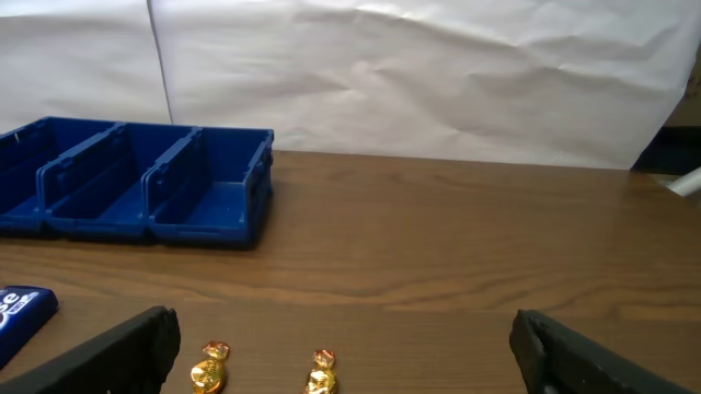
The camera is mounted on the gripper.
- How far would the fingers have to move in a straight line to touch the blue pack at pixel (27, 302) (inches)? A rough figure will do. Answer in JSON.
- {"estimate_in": 12}
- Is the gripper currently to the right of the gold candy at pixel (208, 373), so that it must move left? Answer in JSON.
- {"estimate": true}
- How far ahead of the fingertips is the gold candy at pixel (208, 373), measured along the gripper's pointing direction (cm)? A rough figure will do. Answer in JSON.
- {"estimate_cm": 8}
